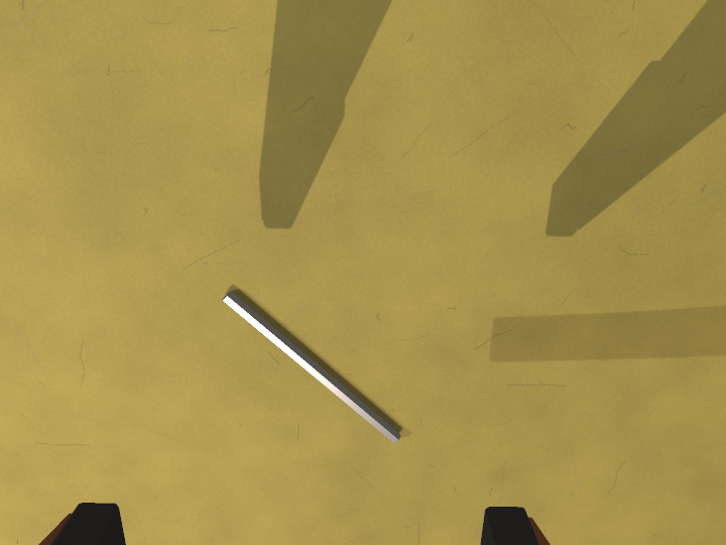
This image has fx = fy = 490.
How far is the surface at column 143, row 527 from me, looking through this camera?
[A] 203mm
[B] 140mm
[C] 97mm
A
Compare the depth of the surface at column 388, row 435 and the surface at column 269, row 147. Which is farther?
[A] the surface at column 388, row 435
[B] the surface at column 269, row 147
A
Tell which is farther away: the surface at column 582, row 167 or the surface at column 294, row 390.
[A] the surface at column 294, row 390
[B] the surface at column 582, row 167
A
